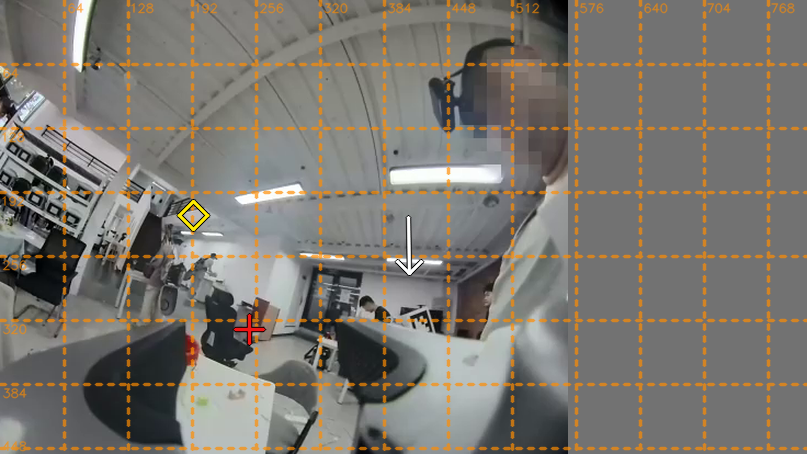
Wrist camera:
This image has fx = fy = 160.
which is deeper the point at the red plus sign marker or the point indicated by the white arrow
The point indicated by the white arrow sits farther back.
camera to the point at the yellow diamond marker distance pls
524 cm or so.
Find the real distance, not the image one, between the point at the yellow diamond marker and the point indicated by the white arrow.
Close to 725 cm.
